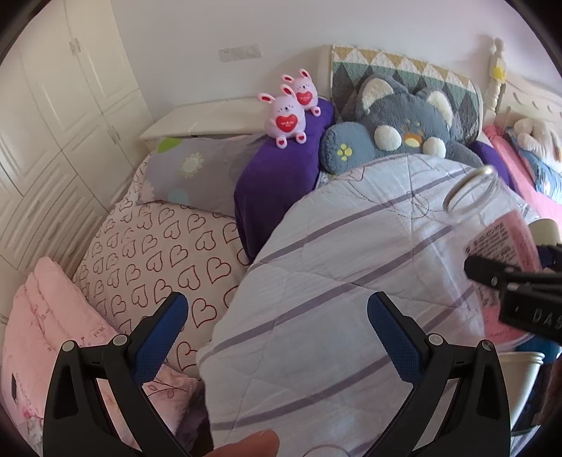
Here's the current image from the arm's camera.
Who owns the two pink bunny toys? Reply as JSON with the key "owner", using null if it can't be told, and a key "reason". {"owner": null, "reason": "The photo can't show who owns the toys."}
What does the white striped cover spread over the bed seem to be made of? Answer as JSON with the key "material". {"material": "fabric"}
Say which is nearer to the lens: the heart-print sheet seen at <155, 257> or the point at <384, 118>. The point at <384, 118>
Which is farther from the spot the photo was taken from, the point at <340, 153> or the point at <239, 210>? The point at <340, 153>
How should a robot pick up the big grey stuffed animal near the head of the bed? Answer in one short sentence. Grip it gently around its soft body and lift slowly, without pulling on its ears.
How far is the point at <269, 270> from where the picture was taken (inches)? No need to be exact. Roughly 7in
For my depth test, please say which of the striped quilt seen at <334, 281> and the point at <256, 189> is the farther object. The point at <256, 189>
